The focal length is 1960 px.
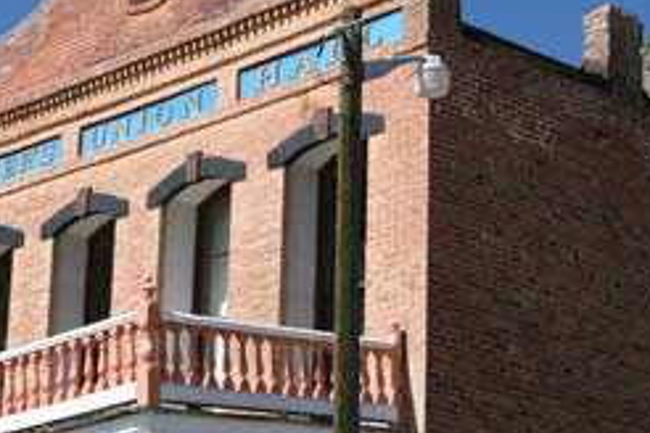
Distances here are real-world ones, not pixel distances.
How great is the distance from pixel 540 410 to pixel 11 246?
7.57 metres

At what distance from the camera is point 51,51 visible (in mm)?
23408

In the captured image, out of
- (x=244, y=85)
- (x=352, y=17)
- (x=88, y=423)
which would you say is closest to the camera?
(x=352, y=17)

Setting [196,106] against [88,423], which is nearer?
[88,423]

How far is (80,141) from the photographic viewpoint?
22509 mm

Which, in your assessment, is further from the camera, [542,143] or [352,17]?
[542,143]

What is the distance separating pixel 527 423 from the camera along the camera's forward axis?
1846 cm

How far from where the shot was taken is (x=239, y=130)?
2036 centimetres

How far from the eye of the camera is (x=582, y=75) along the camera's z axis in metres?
19.9

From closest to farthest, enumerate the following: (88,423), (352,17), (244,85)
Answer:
(352,17) < (88,423) < (244,85)

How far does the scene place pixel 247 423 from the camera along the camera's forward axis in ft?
55.4

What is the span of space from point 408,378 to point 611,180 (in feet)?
11.5

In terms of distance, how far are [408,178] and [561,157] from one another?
1957mm

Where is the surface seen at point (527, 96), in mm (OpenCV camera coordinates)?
(1962, -1175, 19324)

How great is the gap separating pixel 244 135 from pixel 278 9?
4.45 feet

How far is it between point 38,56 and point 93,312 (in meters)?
3.35

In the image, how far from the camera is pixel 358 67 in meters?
14.0

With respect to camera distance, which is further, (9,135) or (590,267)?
(9,135)

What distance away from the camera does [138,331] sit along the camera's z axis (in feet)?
55.2

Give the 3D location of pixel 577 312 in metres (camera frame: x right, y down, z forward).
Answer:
(2.42, 0.93, 19.24)

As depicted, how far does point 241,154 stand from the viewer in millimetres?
20229

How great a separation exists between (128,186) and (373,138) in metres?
3.87

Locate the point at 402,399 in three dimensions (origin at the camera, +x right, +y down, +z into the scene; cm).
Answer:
(69, 164, 1773)
